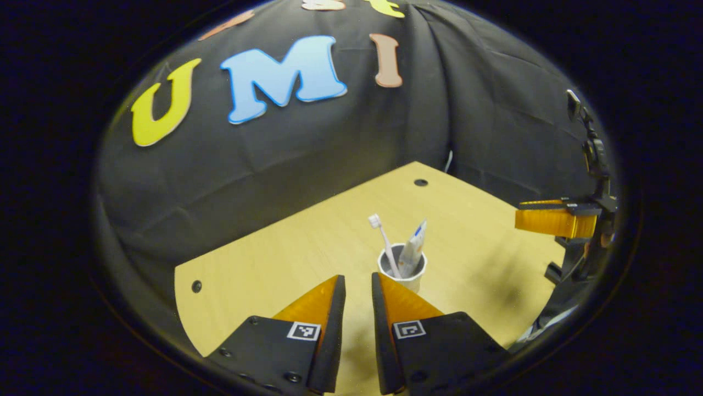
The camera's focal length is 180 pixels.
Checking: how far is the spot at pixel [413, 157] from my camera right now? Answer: ~76 cm
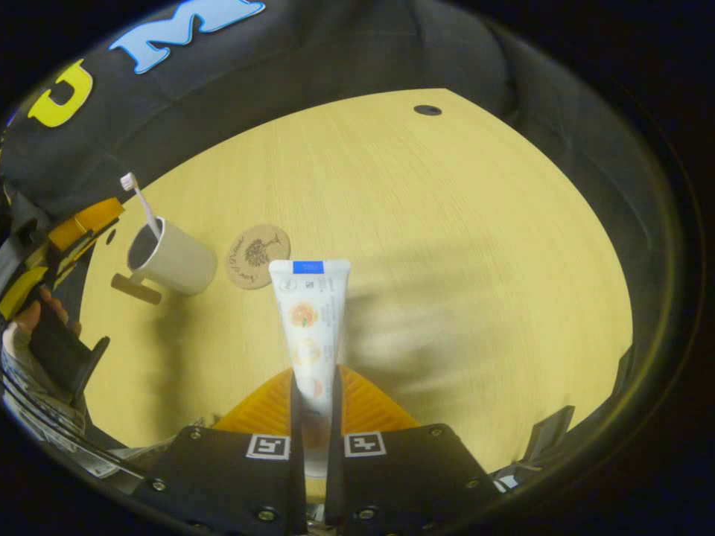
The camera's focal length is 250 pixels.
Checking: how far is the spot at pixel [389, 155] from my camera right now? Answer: ~32 cm
